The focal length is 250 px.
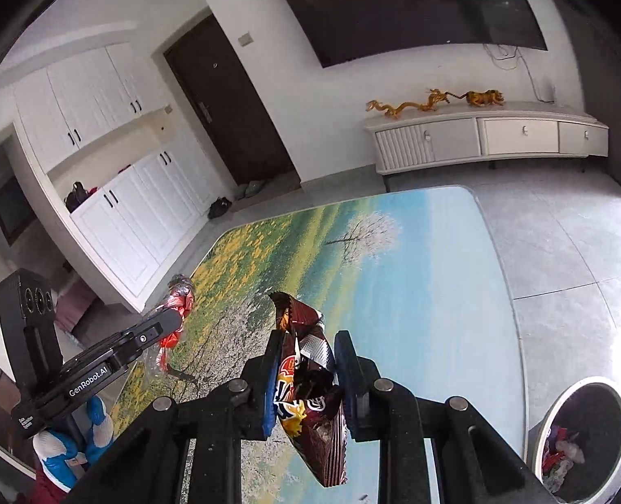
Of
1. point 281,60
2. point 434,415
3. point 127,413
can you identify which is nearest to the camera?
point 434,415

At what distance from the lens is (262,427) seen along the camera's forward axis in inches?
2.46

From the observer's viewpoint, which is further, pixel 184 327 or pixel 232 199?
pixel 232 199

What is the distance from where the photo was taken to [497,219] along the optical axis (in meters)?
0.901

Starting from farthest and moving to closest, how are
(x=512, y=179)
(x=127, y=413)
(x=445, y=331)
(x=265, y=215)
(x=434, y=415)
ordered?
(x=265, y=215) → (x=512, y=179) → (x=127, y=413) → (x=445, y=331) → (x=434, y=415)

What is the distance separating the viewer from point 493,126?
0.971m

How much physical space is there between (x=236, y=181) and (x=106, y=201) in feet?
5.025

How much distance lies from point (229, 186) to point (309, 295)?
2.561 metres

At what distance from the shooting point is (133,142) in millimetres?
1886

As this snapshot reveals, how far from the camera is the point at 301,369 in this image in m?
0.097

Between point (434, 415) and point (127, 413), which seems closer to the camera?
point (434, 415)

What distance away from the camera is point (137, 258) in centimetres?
165.3

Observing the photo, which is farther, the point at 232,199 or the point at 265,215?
the point at 232,199

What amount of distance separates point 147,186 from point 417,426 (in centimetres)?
234.7

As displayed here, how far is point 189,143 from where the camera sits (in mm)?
2219

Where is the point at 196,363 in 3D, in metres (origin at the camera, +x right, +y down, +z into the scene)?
(-0.167, 0.160, 0.313)

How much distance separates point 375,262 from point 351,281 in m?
0.042

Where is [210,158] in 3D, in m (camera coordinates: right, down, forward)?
(-1.046, -1.003, 2.374)

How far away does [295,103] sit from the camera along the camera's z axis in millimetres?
1462

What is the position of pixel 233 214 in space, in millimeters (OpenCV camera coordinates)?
(-713, -359, 2260)

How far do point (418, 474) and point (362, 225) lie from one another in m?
0.389

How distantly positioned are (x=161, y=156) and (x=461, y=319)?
8.285 feet

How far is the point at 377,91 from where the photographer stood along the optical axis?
126.3cm
